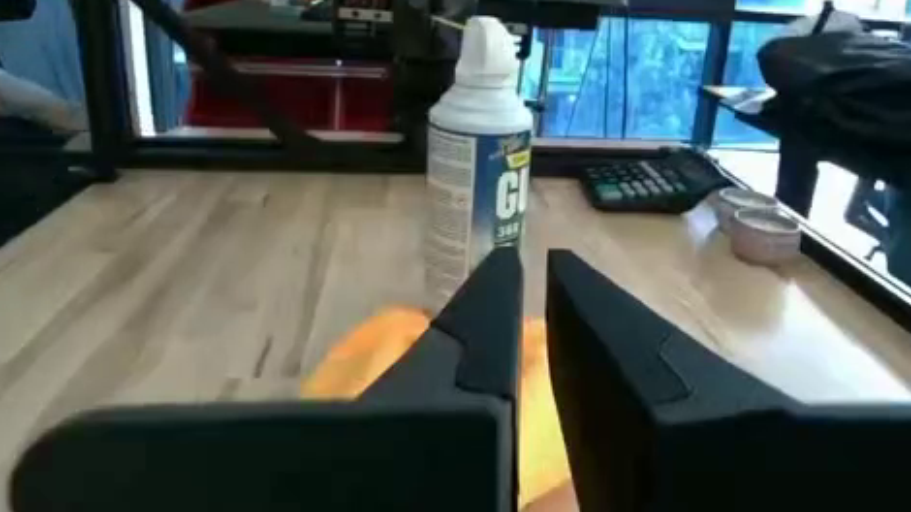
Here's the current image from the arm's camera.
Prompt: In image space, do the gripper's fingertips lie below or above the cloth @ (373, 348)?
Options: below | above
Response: above

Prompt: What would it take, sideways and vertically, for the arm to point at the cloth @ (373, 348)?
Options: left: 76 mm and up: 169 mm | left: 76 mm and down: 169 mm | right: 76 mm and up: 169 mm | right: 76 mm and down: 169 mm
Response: left: 76 mm and down: 169 mm

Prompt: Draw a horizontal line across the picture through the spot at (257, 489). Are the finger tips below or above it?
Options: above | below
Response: above

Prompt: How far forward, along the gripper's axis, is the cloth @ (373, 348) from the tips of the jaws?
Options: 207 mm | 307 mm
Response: 207 mm

